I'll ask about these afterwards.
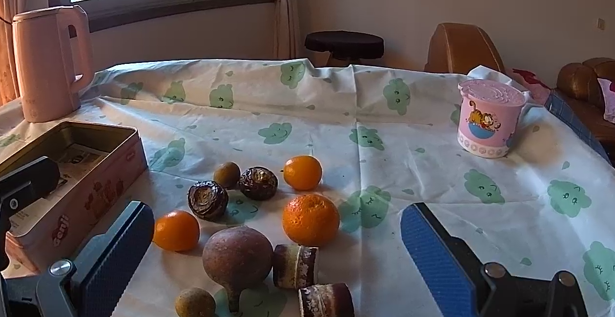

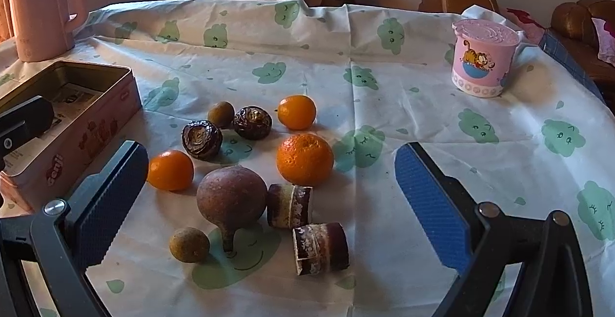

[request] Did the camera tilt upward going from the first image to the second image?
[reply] no
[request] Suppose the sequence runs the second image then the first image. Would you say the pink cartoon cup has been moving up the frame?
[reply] no
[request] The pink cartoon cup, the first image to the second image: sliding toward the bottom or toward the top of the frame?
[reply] toward the top
